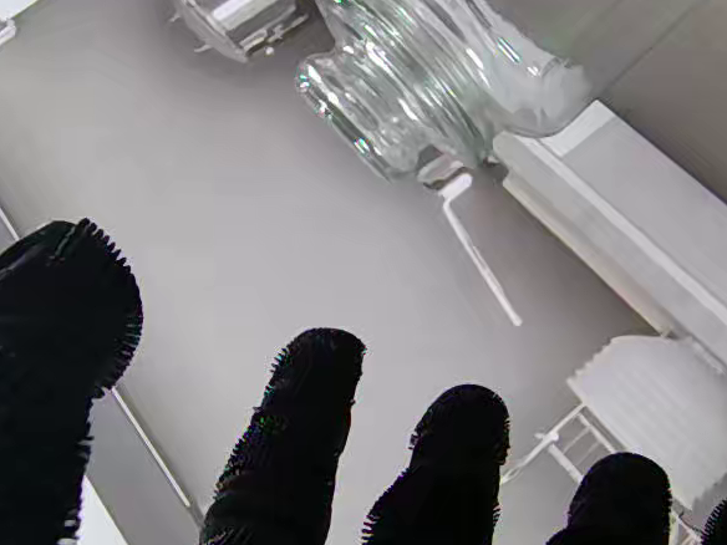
pixel (150, 169) depth from viewpoint: 595 millimeters
pixel (651, 340) camera distance: 476 millimeters
pixel (411, 417) depth: 484 millimeters
larger camera distance pixel (254, 329) or pixel (206, 87): pixel (206, 87)
pixel (284, 144) to pixel (150, 169) dist: 122 millimeters
pixel (284, 144) observed depth: 582 millimeters
